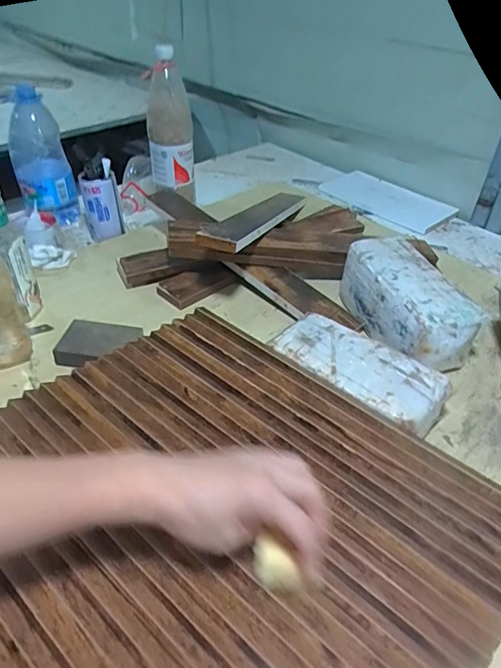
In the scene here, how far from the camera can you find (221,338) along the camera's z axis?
60.9 centimetres

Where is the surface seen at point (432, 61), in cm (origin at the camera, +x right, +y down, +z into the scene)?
(39.8, -59.6, 105.2)

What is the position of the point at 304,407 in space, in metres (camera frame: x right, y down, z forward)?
(0.059, 0.082, 0.531)

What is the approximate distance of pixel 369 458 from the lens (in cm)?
48.3

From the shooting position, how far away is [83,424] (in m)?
0.498

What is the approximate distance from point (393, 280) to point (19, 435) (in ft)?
1.616

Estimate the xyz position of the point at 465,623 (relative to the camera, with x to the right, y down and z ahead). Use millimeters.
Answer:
(164, 221, 367)

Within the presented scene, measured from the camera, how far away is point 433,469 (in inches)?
18.66

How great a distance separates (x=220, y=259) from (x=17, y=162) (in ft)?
1.393

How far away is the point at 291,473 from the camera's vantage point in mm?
376

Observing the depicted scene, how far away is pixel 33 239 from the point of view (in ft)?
2.837

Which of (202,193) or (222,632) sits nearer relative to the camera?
(222,632)

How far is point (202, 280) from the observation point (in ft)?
2.559

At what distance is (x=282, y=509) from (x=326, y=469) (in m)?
0.122

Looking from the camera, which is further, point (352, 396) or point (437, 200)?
point (437, 200)

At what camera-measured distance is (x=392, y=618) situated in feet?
1.207

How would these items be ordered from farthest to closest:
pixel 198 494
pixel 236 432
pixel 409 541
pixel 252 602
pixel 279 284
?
pixel 279 284 > pixel 236 432 > pixel 409 541 > pixel 252 602 > pixel 198 494

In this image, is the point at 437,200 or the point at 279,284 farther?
the point at 437,200

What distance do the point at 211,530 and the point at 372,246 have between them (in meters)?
0.510

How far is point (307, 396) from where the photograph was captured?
0.542 meters

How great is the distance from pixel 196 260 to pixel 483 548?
21.35 inches

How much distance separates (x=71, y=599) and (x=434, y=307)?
50.2 centimetres

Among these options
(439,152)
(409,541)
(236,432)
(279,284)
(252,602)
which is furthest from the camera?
(439,152)
